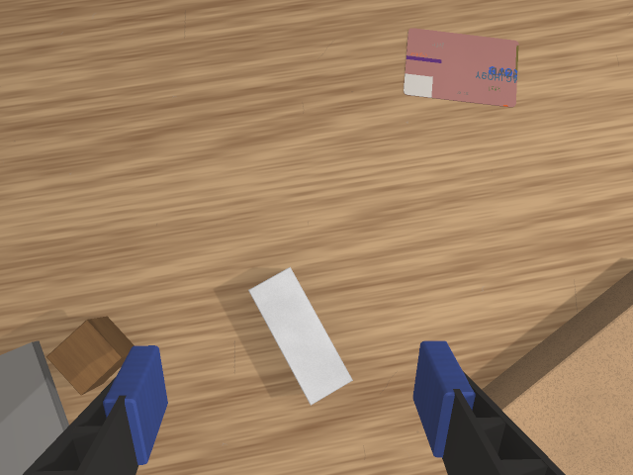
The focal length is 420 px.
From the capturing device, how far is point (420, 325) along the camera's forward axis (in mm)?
302

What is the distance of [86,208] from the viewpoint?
0.294m

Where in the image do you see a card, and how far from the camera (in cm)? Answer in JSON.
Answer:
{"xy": [461, 67], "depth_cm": 32.6}

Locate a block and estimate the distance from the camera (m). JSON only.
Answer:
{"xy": [300, 335], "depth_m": 0.264}

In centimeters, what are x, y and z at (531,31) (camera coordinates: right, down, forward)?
(16.6, -16.0, 33.4)

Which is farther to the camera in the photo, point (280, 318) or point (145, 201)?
point (145, 201)

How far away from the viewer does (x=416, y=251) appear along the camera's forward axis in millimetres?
308

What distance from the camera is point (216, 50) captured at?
31.4 cm

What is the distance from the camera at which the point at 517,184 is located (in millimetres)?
319

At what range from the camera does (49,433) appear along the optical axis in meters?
0.268

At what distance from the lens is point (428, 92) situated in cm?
32.2

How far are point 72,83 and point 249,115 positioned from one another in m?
0.131

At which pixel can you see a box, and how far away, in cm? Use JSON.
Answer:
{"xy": [627, 379], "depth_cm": 26.9}

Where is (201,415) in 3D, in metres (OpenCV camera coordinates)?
(-0.078, 0.120, 0.284)

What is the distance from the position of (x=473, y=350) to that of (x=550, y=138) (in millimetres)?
170

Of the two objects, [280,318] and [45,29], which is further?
[45,29]

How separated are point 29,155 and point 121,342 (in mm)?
151

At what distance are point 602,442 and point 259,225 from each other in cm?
25.5

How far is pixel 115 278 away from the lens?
290 mm
